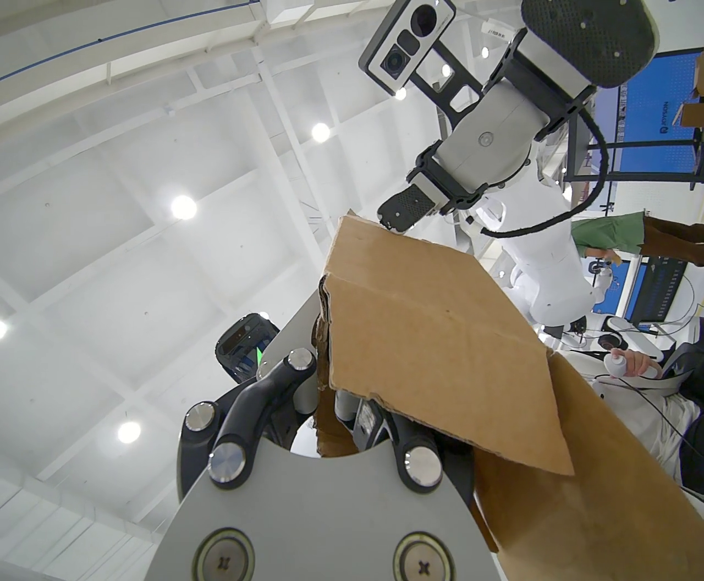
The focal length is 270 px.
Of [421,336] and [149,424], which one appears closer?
[421,336]

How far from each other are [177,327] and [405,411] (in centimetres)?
426.5

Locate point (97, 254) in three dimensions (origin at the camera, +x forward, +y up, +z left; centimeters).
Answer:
(317.2, 41.2, 286.1)

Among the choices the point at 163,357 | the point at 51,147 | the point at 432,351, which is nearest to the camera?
the point at 432,351

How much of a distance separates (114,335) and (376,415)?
14.740 feet

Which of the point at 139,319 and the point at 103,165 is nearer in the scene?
the point at 103,165

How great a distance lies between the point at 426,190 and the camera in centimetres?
16.5

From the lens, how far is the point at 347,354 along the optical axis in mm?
70

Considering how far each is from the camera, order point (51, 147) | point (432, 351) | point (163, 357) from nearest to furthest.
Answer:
point (432, 351)
point (51, 147)
point (163, 357)

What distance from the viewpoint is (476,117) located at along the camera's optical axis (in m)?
0.148

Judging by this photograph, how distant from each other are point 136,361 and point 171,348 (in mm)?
473

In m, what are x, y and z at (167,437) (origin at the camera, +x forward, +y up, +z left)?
(4.153, -2.362, 2.602)

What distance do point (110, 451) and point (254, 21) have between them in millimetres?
6112

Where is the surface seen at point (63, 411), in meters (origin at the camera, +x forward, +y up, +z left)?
(3.517, -1.704, 3.705)

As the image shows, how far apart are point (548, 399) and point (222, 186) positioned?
12.735 feet

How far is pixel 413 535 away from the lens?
0.047 m

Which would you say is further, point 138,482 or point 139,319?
point 138,482

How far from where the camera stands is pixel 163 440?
13.622 ft

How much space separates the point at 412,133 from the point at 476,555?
481.8 cm

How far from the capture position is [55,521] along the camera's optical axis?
10.702 feet

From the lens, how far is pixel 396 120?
384.7 cm

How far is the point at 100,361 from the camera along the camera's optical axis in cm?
350.1

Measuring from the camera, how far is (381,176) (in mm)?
4026
